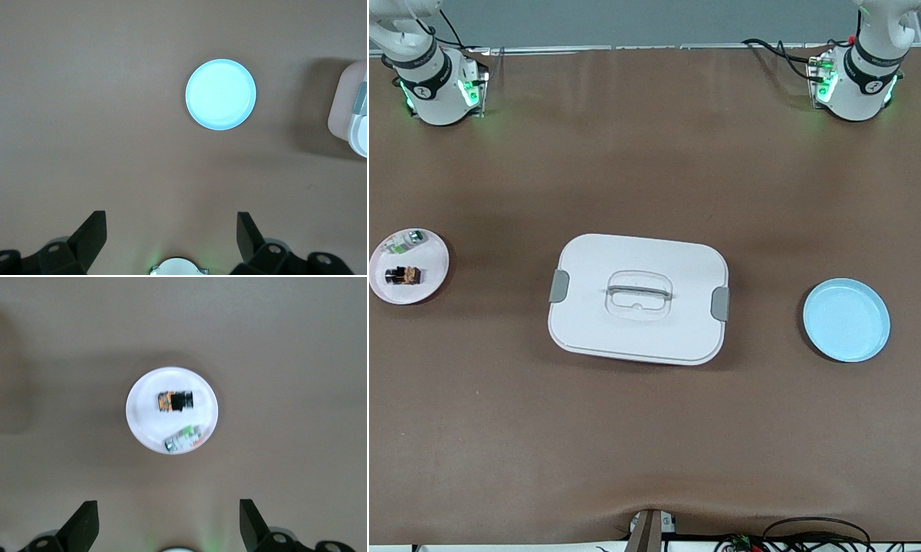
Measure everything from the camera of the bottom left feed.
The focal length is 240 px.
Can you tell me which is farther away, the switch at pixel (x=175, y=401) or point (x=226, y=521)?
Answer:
point (x=226, y=521)
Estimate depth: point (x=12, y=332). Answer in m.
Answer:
about 0.448 metres
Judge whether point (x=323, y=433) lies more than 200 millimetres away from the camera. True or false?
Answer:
true
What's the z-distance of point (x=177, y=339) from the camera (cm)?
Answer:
about 45.3 centimetres
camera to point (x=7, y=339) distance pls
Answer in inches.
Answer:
about 17.8 inches
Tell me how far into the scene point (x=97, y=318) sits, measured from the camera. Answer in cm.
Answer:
about 43.9 centimetres
